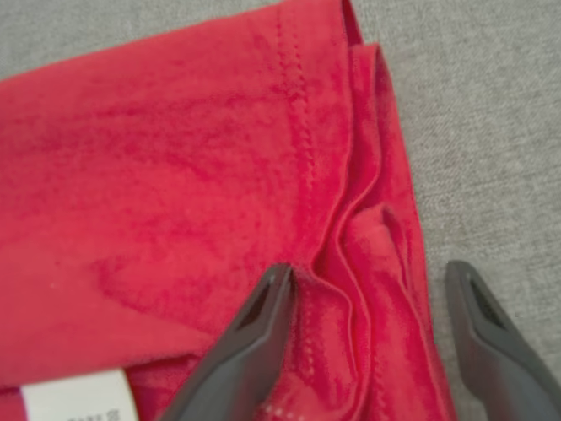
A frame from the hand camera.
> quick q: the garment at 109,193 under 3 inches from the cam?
no
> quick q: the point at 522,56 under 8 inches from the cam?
yes
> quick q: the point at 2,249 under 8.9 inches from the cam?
yes
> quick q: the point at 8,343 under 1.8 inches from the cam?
no
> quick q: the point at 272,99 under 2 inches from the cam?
no
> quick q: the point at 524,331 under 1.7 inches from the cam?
no
